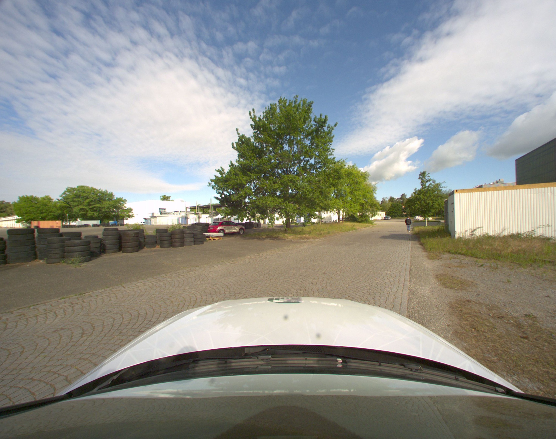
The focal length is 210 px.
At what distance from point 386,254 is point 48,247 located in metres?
13.7

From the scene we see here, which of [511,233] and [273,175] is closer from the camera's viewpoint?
[511,233]

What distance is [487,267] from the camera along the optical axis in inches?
228

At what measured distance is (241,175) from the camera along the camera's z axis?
16082 millimetres

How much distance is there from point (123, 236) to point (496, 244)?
53.0 ft

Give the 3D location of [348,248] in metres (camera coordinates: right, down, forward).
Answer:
(3.33, 1.52, 10.41)

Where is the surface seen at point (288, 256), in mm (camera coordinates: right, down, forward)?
(281, 1572, 8748)

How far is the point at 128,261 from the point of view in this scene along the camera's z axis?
25.6 feet

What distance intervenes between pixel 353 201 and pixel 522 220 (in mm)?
21989

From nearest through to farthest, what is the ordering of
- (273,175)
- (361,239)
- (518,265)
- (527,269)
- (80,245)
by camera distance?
(527,269) → (518,265) → (80,245) → (361,239) → (273,175)

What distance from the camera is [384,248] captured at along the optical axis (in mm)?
9921

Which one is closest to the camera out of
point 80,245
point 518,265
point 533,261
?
point 518,265

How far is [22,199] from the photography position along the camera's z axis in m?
79.3

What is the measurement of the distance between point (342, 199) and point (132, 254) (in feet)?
97.8

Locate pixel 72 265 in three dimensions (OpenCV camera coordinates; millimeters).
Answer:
(-7155, 1592, 7108)

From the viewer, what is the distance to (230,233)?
20.9 m

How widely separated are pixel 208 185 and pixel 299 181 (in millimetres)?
6461

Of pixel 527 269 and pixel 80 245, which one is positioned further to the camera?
pixel 80 245

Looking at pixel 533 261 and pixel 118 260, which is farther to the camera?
pixel 118 260

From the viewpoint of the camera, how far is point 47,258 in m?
8.47

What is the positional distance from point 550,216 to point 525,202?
0.99m

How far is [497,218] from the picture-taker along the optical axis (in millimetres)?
9970

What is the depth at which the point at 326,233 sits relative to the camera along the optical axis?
18.3 meters
